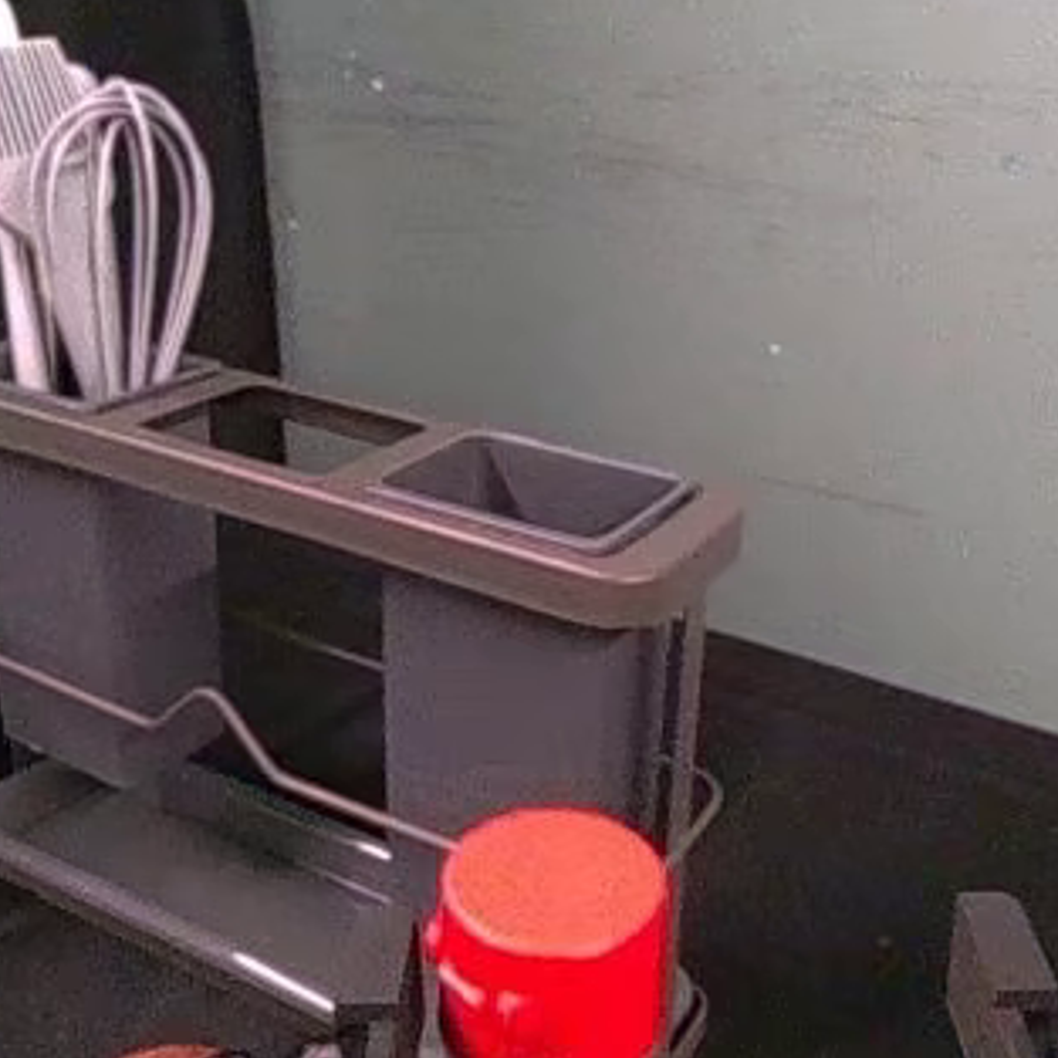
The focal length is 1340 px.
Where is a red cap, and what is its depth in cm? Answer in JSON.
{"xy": [549, 924], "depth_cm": 16.2}
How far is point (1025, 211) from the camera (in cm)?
74.6
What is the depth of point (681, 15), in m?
0.812
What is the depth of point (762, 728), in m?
0.517
